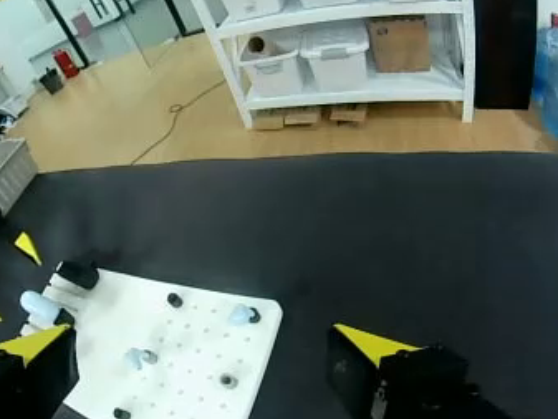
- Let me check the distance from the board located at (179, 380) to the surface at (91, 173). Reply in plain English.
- From the board located at (179, 380) to the surface at (91, 173) it is 41.3 cm.
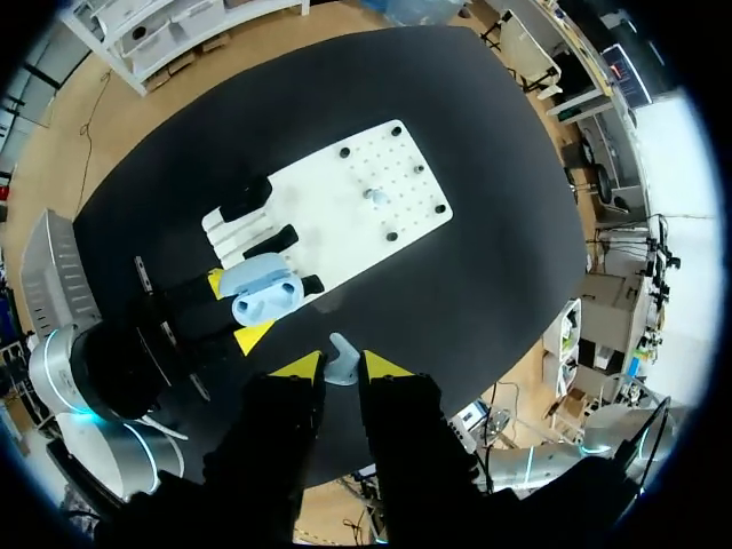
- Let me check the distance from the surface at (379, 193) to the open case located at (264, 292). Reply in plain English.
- From the surface at (379, 193) to the open case located at (264, 292) it is 17.6 cm.
